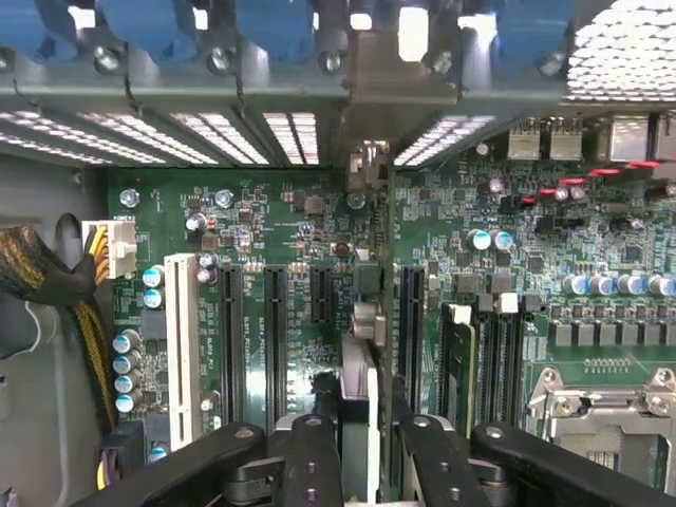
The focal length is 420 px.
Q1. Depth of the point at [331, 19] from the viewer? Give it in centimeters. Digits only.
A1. 7.3

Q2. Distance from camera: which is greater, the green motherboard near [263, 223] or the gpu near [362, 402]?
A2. green motherboard

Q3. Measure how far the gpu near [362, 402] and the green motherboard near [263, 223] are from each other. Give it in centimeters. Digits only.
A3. 9.3

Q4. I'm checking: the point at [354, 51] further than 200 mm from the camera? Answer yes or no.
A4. No

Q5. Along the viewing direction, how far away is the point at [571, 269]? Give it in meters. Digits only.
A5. 0.191

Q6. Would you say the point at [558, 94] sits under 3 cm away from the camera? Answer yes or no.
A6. No

